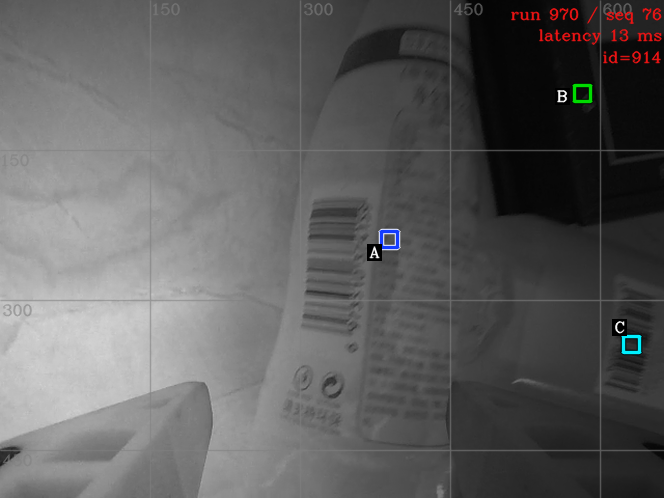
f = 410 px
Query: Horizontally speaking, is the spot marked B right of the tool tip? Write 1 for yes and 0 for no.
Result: 1
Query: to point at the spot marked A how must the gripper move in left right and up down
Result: right: 15 mm / up: 30 mm
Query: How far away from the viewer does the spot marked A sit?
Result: 103 mm
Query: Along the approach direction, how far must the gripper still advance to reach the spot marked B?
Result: 71 mm
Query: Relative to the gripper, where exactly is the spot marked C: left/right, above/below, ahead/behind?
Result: right: 82 mm / up: 1 mm / forward: 19 mm
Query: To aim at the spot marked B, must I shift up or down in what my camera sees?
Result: up
